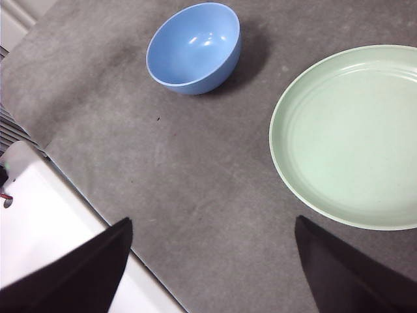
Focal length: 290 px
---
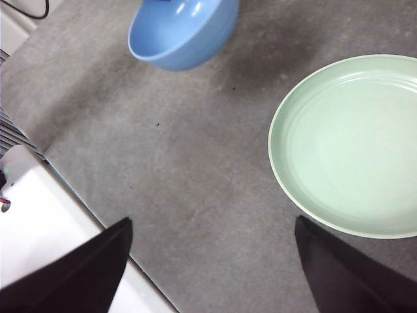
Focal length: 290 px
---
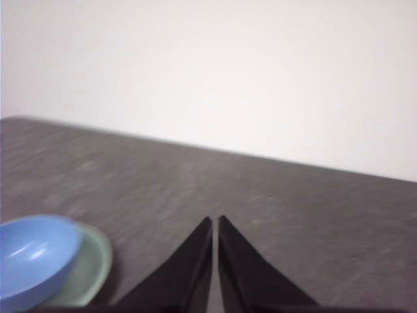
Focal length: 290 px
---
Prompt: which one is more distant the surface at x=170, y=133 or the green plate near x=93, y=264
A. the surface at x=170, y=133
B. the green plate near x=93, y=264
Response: A

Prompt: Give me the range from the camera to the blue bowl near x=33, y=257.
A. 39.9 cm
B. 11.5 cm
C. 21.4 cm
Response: A

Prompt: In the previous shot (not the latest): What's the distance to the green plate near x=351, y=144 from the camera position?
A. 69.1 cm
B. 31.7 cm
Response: B

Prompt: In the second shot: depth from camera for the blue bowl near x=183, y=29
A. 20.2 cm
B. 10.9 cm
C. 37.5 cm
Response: C

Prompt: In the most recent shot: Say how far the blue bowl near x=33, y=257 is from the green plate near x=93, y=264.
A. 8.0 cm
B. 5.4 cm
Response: A

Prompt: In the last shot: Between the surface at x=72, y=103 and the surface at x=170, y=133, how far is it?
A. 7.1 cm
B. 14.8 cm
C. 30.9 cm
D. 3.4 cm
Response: C

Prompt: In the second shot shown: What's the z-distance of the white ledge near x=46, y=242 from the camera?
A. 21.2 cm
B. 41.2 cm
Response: B

